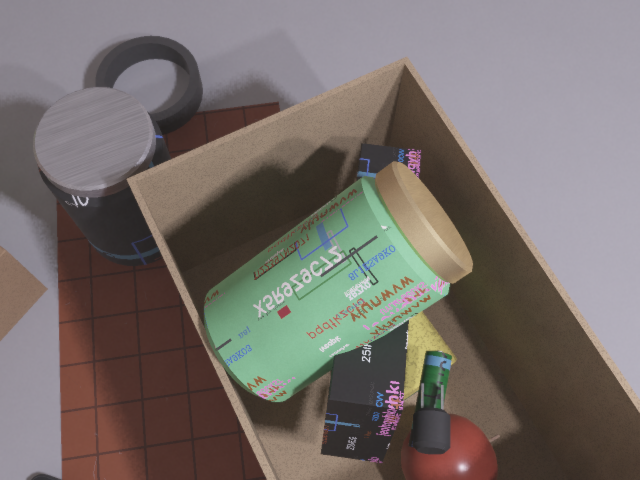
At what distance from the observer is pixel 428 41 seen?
2.288 feet

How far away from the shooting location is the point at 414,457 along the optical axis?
19.48 inches

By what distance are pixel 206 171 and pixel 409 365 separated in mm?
207

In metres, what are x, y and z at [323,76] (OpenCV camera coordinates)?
(0.003, -0.153, 0.682)

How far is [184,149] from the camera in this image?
651mm

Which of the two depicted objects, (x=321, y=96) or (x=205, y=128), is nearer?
(x=321, y=96)

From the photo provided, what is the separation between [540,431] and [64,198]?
38.7 centimetres

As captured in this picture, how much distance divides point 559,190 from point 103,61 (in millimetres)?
423

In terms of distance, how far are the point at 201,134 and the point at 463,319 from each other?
28.2 cm

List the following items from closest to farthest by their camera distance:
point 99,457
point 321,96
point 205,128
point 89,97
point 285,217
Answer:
point 321,96 < point 89,97 < point 99,457 < point 285,217 < point 205,128

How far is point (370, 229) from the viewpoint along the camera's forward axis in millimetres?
369

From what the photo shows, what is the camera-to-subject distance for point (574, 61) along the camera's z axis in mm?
690

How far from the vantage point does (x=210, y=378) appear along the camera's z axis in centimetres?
57.3

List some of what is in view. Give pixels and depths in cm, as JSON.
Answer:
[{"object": "jar", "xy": [334, 283], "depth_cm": 37.6}]

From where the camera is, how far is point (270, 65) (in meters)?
0.686

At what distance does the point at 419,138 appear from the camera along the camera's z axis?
20.37 inches

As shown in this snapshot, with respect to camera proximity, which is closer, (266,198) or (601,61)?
(266,198)

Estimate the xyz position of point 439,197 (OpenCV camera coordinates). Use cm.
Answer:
(8.7, -3.1, 53.2)
